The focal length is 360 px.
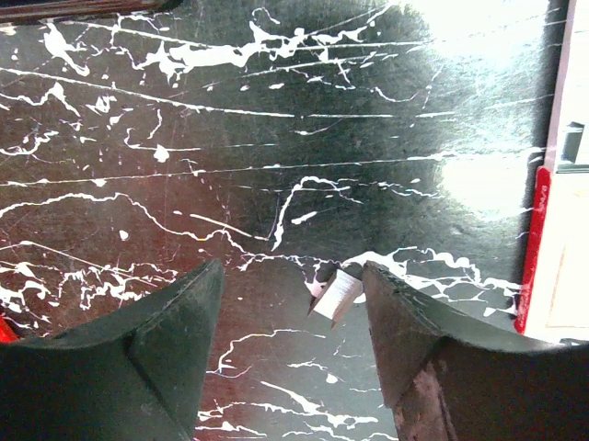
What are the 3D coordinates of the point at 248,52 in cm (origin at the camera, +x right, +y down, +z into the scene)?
(-1.6, -6.0, 12.5)

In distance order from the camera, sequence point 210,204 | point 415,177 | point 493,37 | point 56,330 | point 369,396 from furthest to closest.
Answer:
point 56,330
point 369,396
point 210,204
point 415,177
point 493,37

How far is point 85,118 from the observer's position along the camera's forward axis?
14.9cm

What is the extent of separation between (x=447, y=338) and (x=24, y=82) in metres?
0.182

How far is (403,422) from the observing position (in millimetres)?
98

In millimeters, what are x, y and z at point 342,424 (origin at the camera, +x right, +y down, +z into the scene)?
(26, 111, 197)

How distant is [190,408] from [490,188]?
0.126m

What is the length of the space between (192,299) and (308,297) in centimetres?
6.7

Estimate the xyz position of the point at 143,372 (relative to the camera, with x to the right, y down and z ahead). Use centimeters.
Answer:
(-3.3, 3.2, 7.6)

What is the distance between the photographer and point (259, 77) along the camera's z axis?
12.8cm

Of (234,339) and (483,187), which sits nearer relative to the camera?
(483,187)

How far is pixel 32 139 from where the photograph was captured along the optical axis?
15.9 centimetres

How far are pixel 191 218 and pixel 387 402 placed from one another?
0.107 metres

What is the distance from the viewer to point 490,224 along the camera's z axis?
5.27 inches

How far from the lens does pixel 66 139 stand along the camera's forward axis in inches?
6.11

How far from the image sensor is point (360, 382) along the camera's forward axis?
0.181 m

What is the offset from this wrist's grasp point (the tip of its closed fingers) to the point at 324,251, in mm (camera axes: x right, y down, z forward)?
(14, -8, 4)

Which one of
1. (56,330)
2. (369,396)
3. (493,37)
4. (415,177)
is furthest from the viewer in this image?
(56,330)

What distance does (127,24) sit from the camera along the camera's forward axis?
0.425 feet

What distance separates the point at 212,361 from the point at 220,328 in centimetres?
2.6

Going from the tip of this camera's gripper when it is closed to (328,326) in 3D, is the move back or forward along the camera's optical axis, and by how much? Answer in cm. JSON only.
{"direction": "forward", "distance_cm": 2.1}

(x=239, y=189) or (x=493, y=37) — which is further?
(x=239, y=189)

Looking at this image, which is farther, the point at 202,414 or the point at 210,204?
the point at 202,414

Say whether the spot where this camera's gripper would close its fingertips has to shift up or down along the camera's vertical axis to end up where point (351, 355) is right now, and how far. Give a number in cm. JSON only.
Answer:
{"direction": "down", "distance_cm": 4.5}

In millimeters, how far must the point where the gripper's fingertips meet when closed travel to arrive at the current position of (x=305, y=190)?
34

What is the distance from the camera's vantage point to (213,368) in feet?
0.652

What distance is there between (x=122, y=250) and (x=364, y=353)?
12.8cm
